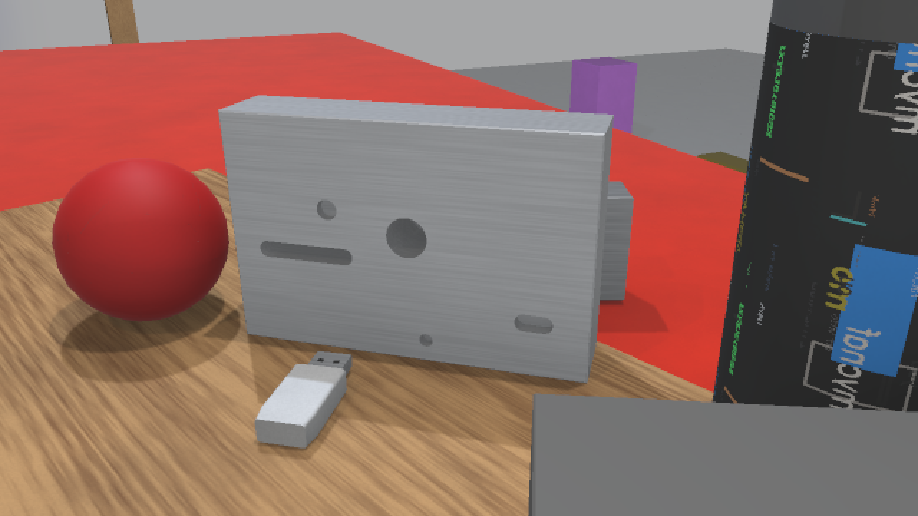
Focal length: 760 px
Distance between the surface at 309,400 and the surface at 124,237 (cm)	8.9
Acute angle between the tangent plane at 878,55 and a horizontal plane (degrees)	90
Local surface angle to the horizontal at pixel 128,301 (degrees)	66
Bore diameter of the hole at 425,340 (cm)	0.5
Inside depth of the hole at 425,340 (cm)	0.4
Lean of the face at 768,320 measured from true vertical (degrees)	0
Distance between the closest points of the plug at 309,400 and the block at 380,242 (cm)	1.3
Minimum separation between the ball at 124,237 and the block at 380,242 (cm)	1.3
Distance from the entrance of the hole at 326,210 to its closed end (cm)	0.4
